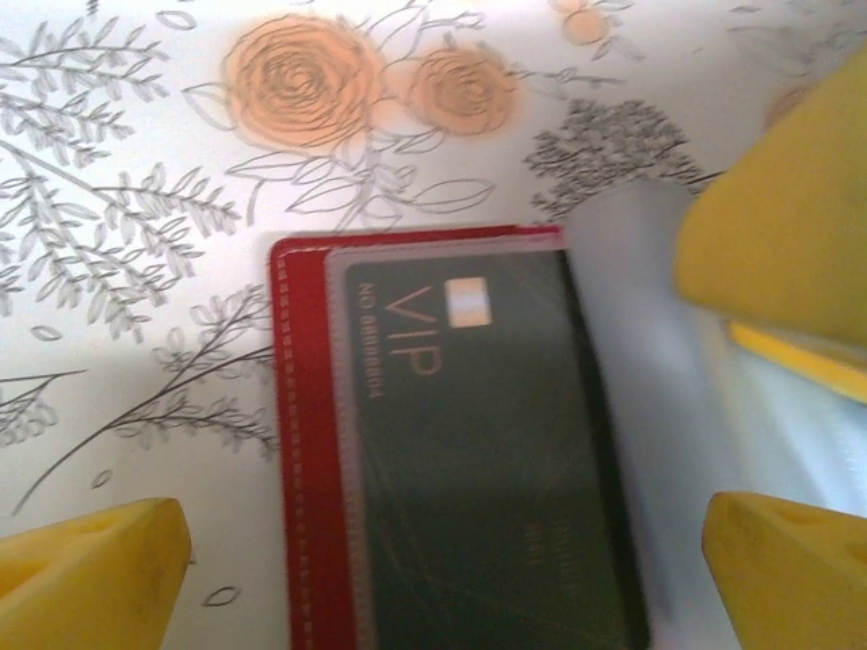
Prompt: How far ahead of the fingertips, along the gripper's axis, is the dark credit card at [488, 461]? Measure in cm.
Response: Approx. 1.6 cm.

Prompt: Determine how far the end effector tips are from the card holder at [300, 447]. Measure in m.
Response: 0.034 m from the fingertips.

